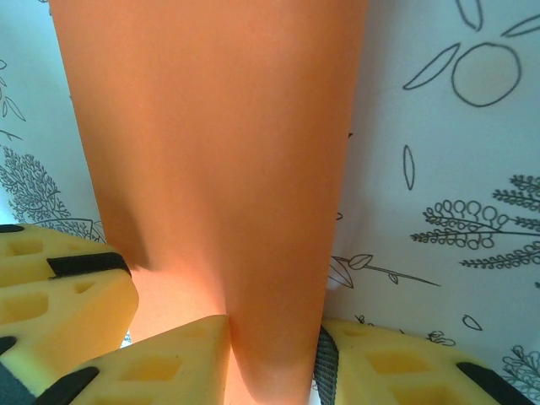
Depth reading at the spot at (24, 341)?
73mm.
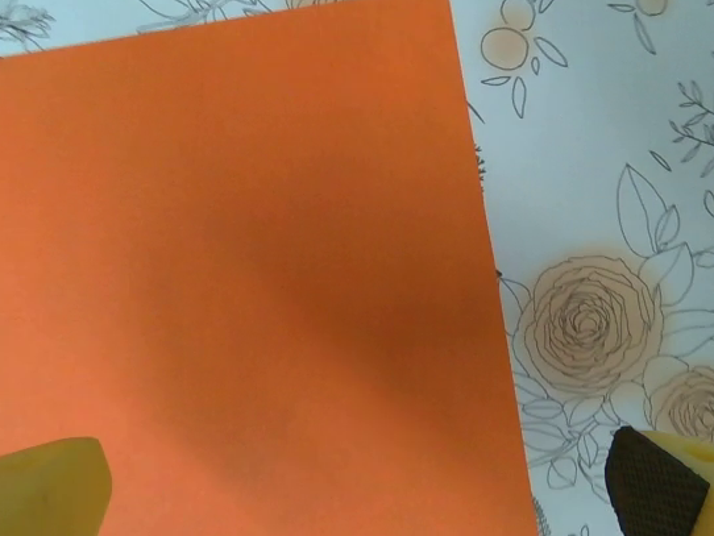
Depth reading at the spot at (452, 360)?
138mm.
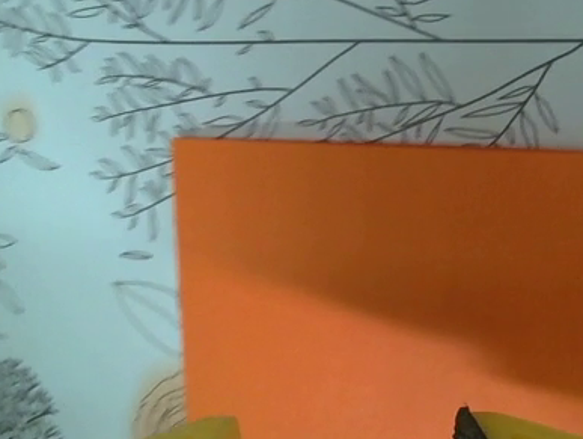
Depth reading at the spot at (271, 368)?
130mm.
